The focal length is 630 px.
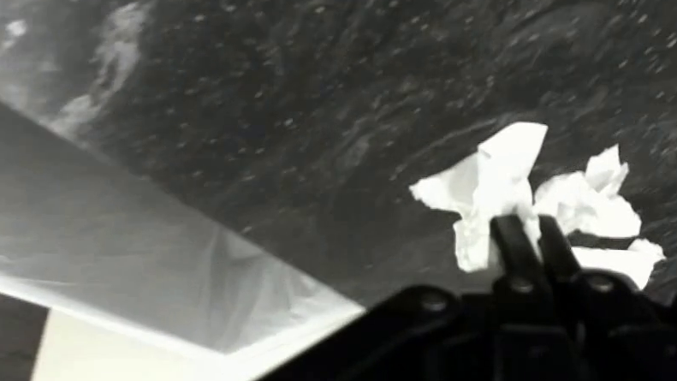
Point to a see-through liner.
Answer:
[145,247]

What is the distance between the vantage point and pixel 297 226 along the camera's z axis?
282 millimetres

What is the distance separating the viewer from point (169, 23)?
196 mm

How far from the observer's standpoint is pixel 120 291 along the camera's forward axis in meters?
0.530

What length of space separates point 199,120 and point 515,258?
0.133 m

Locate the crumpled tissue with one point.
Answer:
(501,173)

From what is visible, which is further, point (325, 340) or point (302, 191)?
point (302, 191)

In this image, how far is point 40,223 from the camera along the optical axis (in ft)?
1.603

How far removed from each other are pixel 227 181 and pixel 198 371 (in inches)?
18.22

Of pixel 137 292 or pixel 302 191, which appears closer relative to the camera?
pixel 302 191

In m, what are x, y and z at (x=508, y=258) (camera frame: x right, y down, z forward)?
(0.039, 0.015, 0.140)

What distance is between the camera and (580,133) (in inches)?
9.59

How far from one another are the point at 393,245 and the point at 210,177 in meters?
0.094

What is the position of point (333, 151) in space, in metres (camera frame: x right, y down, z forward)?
(-0.002, -0.015, 0.245)

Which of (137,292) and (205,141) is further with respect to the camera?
(137,292)

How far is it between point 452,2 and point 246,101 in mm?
78

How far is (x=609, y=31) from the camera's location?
20.4cm

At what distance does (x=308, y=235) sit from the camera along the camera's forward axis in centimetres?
28.8

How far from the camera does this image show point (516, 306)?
0.384 ft
